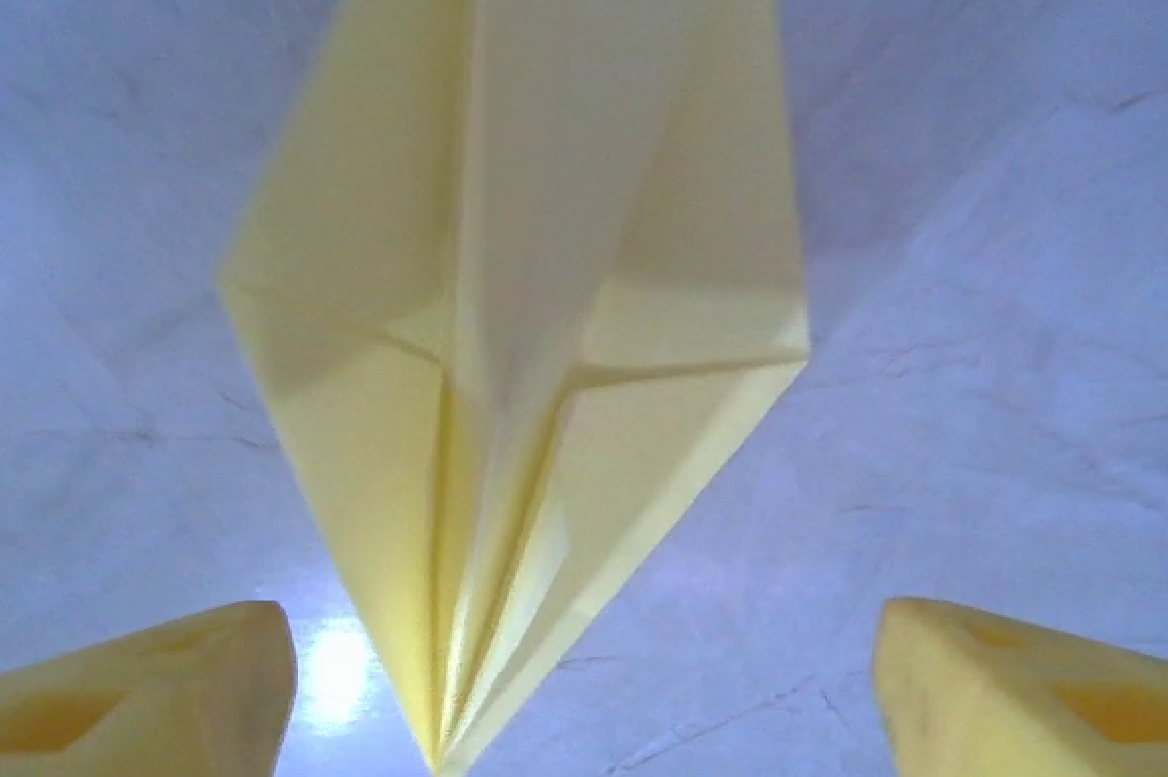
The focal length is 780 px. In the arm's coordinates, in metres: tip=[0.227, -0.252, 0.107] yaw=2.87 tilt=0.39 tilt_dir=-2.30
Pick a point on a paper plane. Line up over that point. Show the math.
Paper plane: pixel (527, 367)
Spot straight below the gripper: (514, 473)
Error right in the picture ≈ 0.004 m
Error up in the picture ≈ 0.023 m
Picture right, in the arm's axes = (cos(yaw), sin(yaw)) = (cos(2.87), sin(2.87)) = (-0.963, 0.268)
Picture up, in the arm's axes = (-sin(yaw), cos(yaw)) = (-0.268, -0.963)
Move = error right × picture right + error up × picture up = 0.004 × (-0.963, 0.268) + 0.023 × (-0.268, -0.963) = (-0.010, -0.021) m
New position = tip + move = (0.227, -0.252) + (-0.010, -0.021) = (0.217, -0.273) m
Length of the move = √((-0.010)² + (-0.021)²) = 0.023 m
Lined up before moving (within 0.02 m)? 0.023 ≥ 0.02, so no
